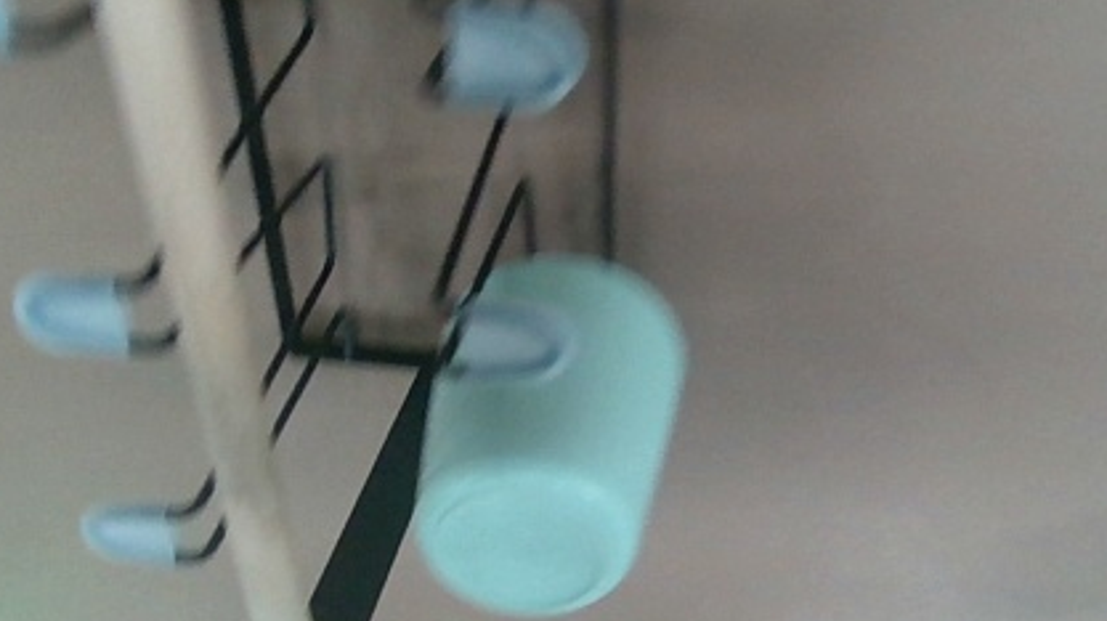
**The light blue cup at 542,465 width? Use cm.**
6.7cm

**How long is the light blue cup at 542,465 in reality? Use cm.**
10.9cm

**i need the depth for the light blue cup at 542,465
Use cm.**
26.4cm

